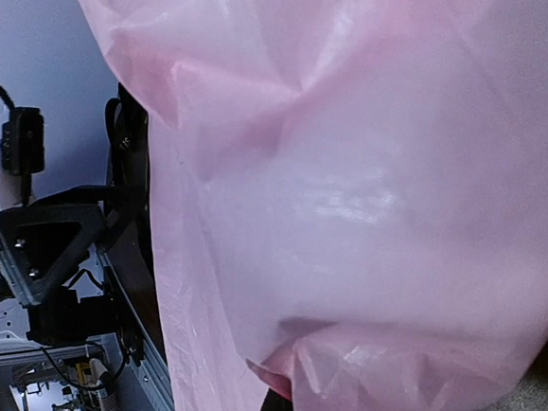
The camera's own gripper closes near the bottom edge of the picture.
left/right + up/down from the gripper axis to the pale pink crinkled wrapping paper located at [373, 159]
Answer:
right 0.031 metres; up 0.058 metres
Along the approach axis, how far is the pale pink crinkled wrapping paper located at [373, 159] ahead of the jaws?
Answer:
0.068 metres
